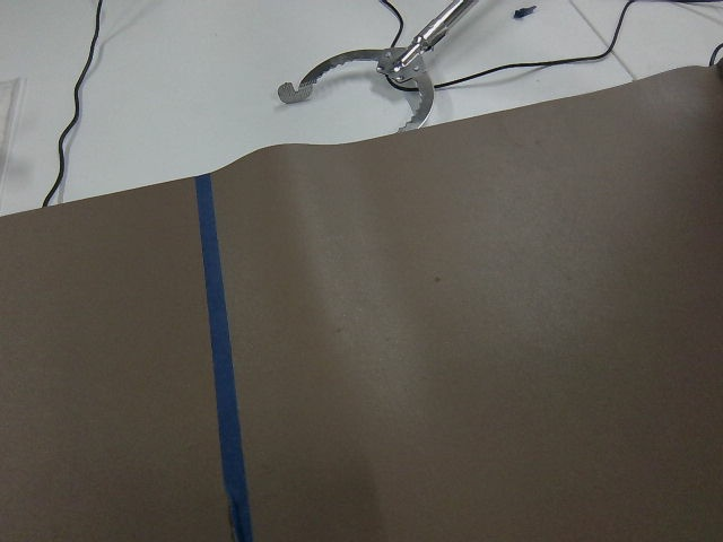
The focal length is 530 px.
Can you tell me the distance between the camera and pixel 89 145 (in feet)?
1.68

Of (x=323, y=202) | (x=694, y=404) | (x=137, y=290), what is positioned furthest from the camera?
(x=323, y=202)

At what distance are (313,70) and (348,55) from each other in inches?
1.61

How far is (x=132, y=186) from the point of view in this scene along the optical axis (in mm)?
482

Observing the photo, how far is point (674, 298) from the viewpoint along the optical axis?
0.28 meters

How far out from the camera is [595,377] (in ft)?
0.84

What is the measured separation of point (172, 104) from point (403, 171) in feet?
1.05

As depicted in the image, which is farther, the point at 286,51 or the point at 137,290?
the point at 286,51

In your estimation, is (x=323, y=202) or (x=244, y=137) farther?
(x=244, y=137)

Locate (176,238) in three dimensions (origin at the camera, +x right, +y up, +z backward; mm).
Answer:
(-111, 21, -314)

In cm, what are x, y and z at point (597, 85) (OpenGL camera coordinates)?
(23.6, 19.0, -52.6)

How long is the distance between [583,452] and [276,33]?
1.772 feet

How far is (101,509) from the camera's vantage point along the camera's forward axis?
0.772 feet

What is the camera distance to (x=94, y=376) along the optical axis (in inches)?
10.62

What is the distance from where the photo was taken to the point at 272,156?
0.34 metres

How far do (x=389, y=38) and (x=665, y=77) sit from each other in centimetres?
30.9

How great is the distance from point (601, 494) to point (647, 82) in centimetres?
28.0

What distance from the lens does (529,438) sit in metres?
0.24

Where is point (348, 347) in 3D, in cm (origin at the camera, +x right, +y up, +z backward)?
(-0.7, -3.8, -27.1)

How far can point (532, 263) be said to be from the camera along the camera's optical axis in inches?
11.51

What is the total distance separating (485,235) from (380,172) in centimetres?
7.9

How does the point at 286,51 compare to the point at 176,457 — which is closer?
the point at 176,457

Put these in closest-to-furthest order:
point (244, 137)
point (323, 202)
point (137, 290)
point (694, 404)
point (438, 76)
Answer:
point (694, 404) → point (137, 290) → point (323, 202) → point (244, 137) → point (438, 76)
